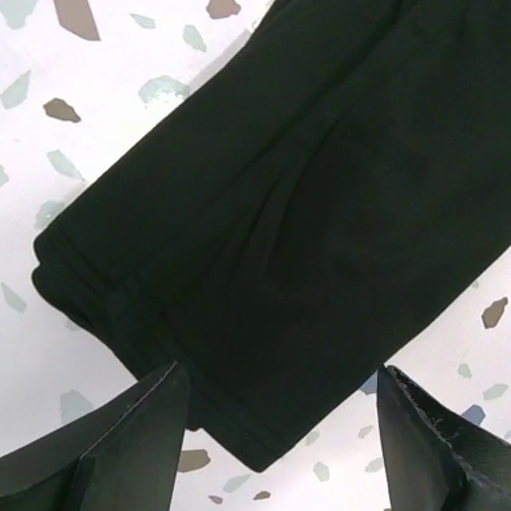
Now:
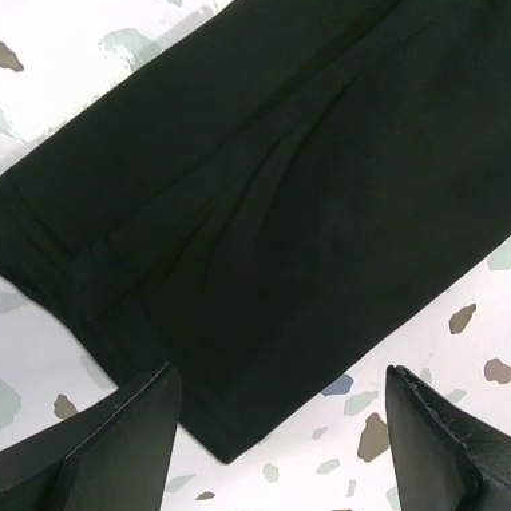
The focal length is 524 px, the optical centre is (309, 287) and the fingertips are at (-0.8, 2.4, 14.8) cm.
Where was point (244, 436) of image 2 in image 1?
[273, 442]
